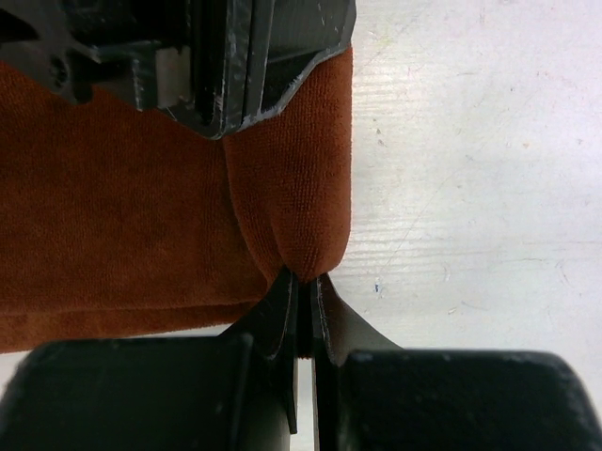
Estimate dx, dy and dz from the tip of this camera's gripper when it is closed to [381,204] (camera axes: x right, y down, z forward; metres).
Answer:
(0.037, -0.031, 0.032)

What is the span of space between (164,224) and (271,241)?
54mm

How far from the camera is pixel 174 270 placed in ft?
0.540

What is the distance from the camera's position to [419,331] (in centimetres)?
19.7

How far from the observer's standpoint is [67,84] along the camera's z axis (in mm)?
67

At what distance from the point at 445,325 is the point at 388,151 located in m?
0.098

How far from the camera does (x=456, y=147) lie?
0.178m

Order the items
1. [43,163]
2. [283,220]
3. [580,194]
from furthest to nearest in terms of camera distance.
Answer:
[580,194] → [43,163] → [283,220]

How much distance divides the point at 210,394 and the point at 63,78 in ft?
0.216

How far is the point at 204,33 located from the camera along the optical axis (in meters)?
0.061

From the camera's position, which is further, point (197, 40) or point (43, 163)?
point (43, 163)

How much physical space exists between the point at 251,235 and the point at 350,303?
76 mm

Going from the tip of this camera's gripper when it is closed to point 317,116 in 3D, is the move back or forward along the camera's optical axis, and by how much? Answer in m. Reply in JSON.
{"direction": "back", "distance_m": 0.028}

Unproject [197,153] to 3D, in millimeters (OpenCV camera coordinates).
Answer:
(-46, -32, 152)

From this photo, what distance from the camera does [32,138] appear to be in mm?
151

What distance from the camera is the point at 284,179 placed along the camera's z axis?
0.126 meters

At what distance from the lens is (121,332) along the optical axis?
0.586ft

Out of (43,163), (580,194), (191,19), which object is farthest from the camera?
(580,194)

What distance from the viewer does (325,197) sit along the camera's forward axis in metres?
0.125

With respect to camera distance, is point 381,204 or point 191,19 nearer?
point 191,19

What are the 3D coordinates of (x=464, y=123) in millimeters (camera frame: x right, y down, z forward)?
(74, -52, 176)

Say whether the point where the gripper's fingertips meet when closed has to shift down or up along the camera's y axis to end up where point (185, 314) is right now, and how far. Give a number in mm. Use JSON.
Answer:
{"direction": "down", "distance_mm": 22}

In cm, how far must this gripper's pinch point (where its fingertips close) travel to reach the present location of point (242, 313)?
4.5

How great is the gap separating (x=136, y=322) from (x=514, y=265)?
0.635 feet

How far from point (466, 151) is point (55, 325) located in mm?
216

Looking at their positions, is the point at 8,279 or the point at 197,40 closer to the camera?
the point at 197,40

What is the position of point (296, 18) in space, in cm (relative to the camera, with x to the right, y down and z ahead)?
(-0.3, -5.4, 9.3)
